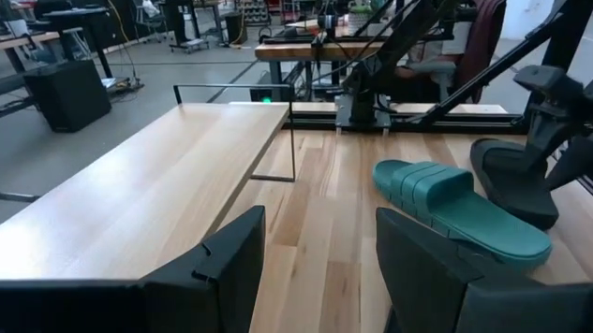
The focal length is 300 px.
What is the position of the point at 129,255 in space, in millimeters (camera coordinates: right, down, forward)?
(-134, 72, 243)

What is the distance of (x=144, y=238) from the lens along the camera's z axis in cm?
25.9

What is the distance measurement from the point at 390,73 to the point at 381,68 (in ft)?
0.08

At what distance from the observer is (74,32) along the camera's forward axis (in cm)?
351.3

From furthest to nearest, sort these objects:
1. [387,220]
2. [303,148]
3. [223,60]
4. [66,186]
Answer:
1. [223,60]
2. [303,148]
3. [66,186]
4. [387,220]

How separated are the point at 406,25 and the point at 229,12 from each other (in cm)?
548.4

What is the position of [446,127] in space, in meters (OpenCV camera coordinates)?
(0.346, -0.090, 0.695)

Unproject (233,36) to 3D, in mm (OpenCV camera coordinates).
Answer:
(-1106, -2306, 5360)

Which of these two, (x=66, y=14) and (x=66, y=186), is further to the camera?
(x=66, y=14)

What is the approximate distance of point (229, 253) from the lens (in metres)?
0.07

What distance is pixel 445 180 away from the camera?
442 millimetres

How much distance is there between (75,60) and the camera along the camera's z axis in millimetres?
3387

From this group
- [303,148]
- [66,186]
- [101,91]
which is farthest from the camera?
[101,91]

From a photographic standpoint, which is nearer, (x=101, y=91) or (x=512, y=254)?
(x=512, y=254)

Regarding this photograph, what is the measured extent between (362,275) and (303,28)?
1.88 metres

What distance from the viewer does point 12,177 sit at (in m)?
2.36

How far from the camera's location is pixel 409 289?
7.9 centimetres

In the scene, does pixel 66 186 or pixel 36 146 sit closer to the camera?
pixel 66 186

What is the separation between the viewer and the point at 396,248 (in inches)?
3.41

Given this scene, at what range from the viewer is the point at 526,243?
367 mm

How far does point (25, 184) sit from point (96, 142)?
2.167 ft

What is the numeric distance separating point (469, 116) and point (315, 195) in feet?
1.52

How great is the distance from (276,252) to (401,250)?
0.36m
